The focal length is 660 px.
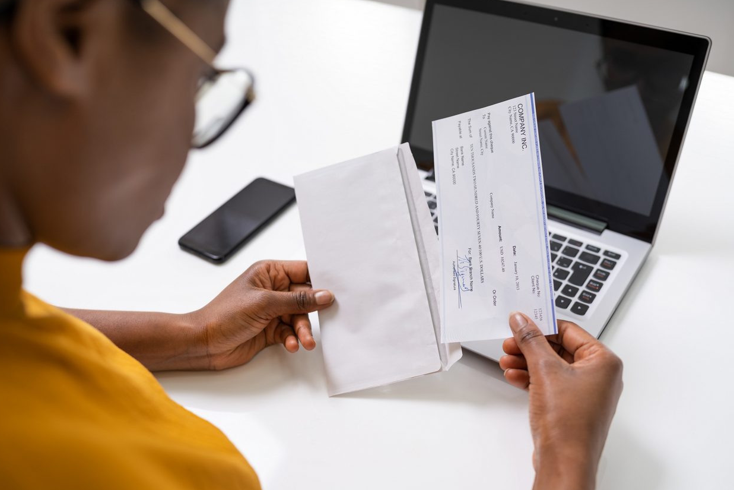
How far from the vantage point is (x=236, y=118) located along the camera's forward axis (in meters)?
0.52

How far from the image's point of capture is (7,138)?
37 cm

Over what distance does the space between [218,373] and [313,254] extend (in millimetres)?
180

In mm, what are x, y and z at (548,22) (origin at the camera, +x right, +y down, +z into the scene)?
(244, -298, 890)

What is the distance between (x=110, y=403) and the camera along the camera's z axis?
0.51m

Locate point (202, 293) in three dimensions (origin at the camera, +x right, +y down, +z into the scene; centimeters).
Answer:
(-22, 7, 90)

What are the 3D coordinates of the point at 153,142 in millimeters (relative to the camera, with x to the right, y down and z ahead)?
(-139, -67, 433)

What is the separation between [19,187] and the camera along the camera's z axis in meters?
0.39

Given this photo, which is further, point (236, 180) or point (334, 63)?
point (334, 63)

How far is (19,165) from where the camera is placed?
0.38 m

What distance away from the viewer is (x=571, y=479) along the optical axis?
1.91ft

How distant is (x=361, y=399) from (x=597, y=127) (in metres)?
0.46

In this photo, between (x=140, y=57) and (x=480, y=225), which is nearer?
(x=140, y=57)

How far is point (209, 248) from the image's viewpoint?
96cm

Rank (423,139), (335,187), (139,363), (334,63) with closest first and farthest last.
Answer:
(139,363) → (335,187) → (423,139) → (334,63)

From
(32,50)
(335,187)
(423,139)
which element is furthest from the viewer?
(423,139)

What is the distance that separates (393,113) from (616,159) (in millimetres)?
501

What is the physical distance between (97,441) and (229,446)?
0.59ft

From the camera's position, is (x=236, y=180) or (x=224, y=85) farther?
(x=236, y=180)

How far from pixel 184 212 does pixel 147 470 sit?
622 mm

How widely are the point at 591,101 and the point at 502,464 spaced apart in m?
0.48

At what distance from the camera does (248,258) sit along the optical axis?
0.95 m

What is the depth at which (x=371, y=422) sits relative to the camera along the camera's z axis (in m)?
0.71
